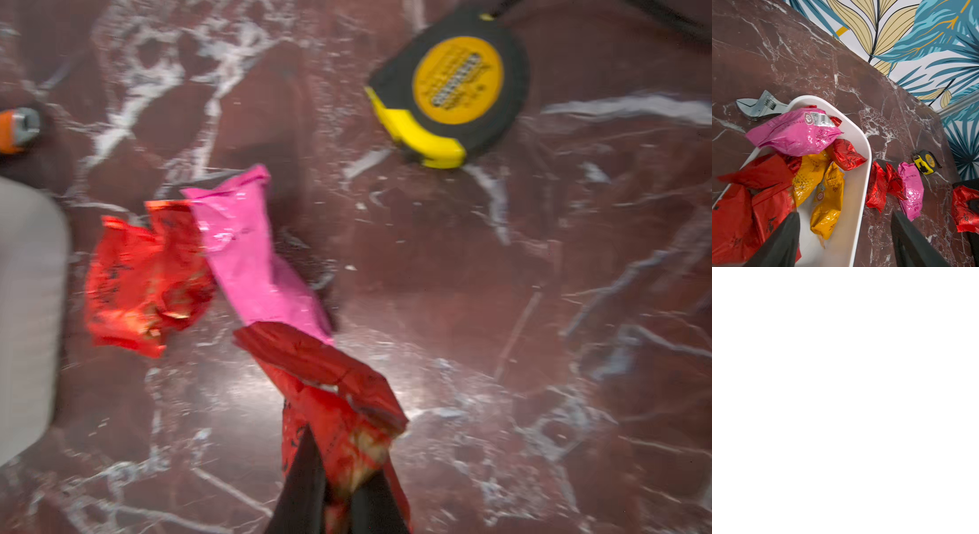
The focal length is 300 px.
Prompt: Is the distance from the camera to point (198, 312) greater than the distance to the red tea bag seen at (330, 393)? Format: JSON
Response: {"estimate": true}

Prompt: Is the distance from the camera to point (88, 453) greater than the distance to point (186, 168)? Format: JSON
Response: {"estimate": true}

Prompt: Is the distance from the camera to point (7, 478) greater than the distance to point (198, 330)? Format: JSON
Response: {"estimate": true}

